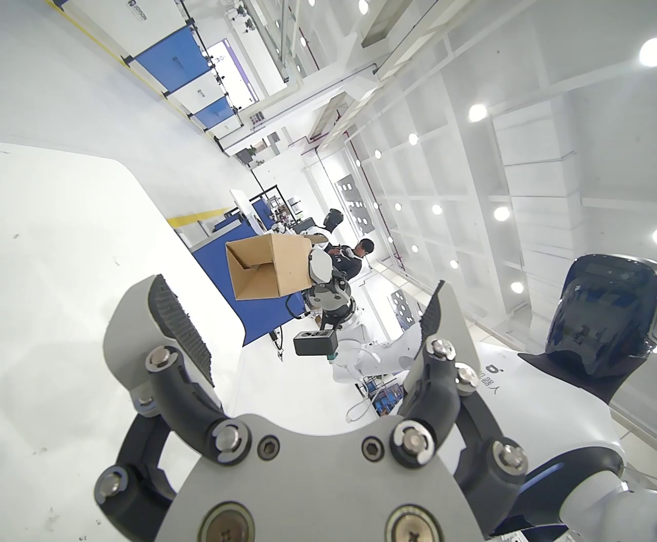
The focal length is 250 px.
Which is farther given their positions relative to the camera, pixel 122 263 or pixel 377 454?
pixel 122 263

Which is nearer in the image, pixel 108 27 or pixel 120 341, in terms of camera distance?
pixel 120 341

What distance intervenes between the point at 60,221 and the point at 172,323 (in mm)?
455

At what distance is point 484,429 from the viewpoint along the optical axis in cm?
7.0

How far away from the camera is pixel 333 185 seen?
6.419m

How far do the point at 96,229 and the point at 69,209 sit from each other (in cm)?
5.0

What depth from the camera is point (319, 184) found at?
6.424 m

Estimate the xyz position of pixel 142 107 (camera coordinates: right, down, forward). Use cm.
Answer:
(-228.5, -219.5, 299.0)

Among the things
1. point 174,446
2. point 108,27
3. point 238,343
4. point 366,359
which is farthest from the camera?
point 108,27

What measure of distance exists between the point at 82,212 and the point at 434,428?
23.18 inches

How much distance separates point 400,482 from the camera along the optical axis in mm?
53

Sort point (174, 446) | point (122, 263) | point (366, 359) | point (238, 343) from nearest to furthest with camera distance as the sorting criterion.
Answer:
point (174, 446) → point (122, 263) → point (366, 359) → point (238, 343)

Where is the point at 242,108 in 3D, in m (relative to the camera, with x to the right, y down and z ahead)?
(-1.716, -3.718, 5.255)

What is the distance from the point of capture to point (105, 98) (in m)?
2.210

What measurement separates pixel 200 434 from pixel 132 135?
333.5 centimetres

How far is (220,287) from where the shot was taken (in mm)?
1314

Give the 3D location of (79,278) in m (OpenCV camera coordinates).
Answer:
(-0.359, 0.001, 0.347)

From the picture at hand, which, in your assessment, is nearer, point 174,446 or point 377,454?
point 377,454

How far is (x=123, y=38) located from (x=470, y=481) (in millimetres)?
4750

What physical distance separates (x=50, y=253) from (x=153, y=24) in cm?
439.1

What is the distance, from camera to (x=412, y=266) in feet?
22.320

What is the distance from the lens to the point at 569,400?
0.321 m

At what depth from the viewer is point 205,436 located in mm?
63
